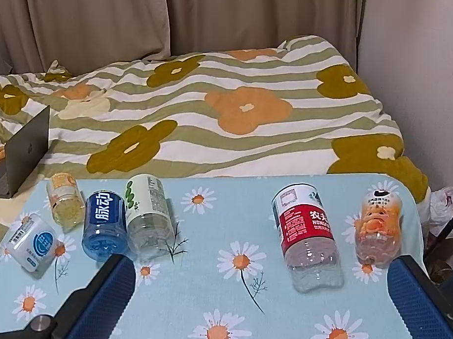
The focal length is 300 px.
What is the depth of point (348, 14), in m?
1.335
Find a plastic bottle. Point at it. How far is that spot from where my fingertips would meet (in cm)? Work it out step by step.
Where the fingertips would meet: at (261, 256), depth: about 12.9 cm
Plastic bottle: at (311, 254), depth: about 33.4 cm
Forward = object depth - fingertip depth = 33.4 - 12.9 = 20.5 cm
Right of the fingertips: about 5.9 cm
Down from the fingertips: about 5.6 cm
Distance = sqrt(forward^2 + right^2 + down^2) = sqrt(20.5^2 + 5.9^2 + 5.6^2) = 22.1 cm
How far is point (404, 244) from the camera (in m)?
0.360
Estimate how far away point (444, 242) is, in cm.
79.5
